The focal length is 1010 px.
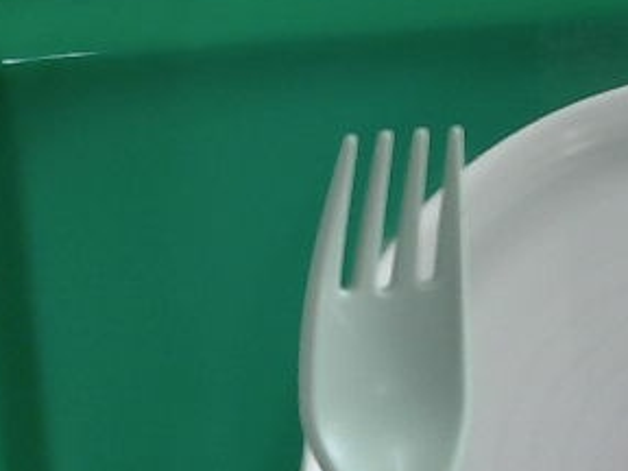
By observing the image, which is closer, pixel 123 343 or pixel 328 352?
pixel 328 352

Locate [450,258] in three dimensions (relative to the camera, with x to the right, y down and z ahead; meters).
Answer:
(0.022, 0.004, 0.165)

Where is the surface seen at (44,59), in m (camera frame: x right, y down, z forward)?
(-0.060, -0.039, 0.224)

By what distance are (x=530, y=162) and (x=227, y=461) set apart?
9.4 centimetres

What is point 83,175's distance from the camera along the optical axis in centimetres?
22.7

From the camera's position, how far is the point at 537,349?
0.218 metres

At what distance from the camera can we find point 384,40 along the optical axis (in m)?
0.222

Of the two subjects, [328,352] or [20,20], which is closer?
[328,352]

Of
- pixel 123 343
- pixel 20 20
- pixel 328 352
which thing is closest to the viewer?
pixel 328 352

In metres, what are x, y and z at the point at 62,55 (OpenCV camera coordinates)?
(-0.056, -0.040, 0.224)

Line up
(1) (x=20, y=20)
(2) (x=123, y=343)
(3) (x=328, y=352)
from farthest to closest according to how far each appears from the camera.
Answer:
1. (2) (x=123, y=343)
2. (1) (x=20, y=20)
3. (3) (x=328, y=352)

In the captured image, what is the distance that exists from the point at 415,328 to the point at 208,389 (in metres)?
0.085

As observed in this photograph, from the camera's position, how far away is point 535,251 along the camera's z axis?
0.704 feet

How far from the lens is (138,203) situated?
227 millimetres

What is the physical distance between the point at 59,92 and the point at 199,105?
0.103ft

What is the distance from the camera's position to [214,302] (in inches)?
8.98

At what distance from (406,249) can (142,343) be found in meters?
0.085

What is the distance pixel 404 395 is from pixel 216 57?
0.102 metres

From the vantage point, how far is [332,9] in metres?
0.212

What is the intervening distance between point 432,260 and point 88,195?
0.092 metres

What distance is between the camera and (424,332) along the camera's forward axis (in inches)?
6.16

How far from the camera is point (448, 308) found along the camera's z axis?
15.8 cm
